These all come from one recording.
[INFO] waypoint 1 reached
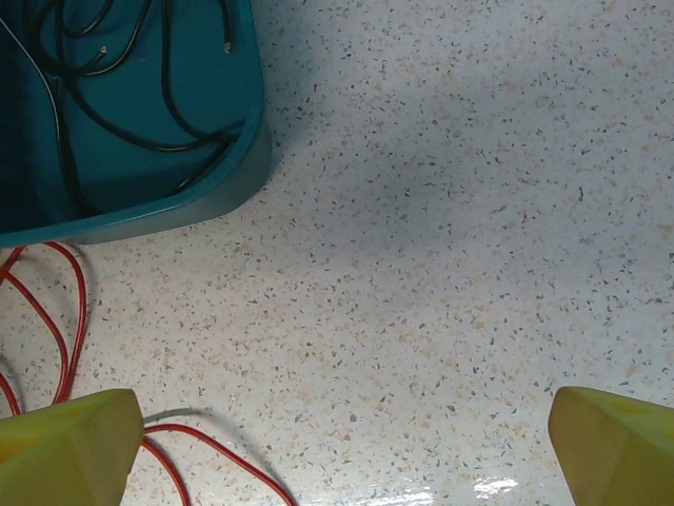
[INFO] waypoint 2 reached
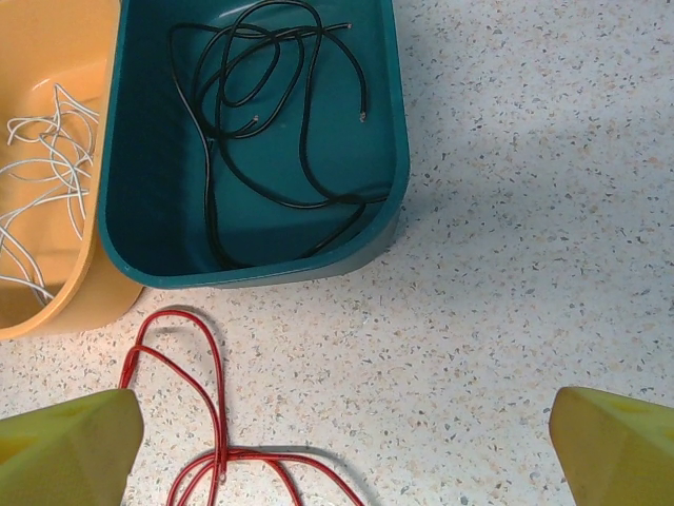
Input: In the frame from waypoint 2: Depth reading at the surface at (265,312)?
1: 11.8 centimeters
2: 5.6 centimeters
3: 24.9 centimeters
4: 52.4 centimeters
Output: 3
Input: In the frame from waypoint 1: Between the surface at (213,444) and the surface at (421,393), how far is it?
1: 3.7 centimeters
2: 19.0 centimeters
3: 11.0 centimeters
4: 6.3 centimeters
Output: 3
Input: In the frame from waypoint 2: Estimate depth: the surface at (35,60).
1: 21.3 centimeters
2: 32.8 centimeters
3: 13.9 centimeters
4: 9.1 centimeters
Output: 2
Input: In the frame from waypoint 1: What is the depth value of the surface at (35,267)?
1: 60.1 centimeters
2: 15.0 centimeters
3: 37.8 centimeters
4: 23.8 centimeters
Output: 4
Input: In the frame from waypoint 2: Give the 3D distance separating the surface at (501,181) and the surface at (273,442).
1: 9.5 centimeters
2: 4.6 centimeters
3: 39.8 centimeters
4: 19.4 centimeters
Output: 4
